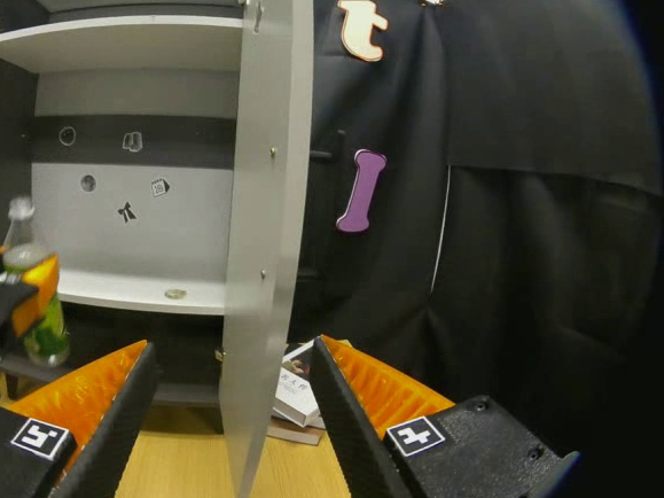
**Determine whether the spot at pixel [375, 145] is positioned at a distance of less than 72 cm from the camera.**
No

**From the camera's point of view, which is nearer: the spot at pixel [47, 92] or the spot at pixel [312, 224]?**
The spot at pixel [47, 92]

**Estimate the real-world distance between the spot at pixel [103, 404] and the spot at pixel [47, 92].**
Approximately 72.5 cm

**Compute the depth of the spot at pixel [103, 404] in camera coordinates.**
Approximately 8.4 cm

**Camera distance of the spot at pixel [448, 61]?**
Approximately 100.9 cm

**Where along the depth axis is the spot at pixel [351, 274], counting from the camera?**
Approximately 115.0 cm

